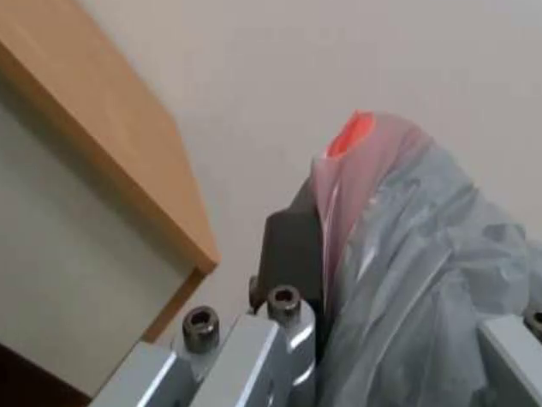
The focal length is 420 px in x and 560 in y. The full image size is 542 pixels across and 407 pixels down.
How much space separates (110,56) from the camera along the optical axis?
1.764 feet

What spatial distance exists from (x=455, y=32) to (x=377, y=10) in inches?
5.73

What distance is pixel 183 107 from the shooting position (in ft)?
2.16

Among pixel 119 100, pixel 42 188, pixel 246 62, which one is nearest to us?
pixel 42 188

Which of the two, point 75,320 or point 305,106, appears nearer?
point 75,320

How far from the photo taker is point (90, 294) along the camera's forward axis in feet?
1.17

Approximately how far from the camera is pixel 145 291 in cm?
37.2

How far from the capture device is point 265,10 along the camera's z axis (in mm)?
655

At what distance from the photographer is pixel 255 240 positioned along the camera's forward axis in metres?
0.78

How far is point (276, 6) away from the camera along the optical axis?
0.66 metres

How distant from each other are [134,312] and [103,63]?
0.23 meters

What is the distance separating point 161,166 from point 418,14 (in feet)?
1.78

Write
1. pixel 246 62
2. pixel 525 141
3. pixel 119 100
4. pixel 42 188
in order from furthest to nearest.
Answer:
pixel 525 141
pixel 246 62
pixel 119 100
pixel 42 188

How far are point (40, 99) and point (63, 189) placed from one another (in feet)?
0.18

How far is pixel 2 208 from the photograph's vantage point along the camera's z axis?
31.3cm

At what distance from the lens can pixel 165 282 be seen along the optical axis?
373 mm

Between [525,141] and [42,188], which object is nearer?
[42,188]

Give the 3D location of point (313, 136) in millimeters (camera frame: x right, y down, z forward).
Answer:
(79, -91, 756)

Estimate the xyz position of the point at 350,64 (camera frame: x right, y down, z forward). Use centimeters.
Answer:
(14.3, -18.6, 73.6)

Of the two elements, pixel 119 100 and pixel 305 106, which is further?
pixel 305 106

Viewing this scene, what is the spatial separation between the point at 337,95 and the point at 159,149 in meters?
0.38

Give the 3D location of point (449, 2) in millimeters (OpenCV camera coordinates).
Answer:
(315, -267, 711)

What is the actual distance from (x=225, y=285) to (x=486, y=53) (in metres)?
0.58
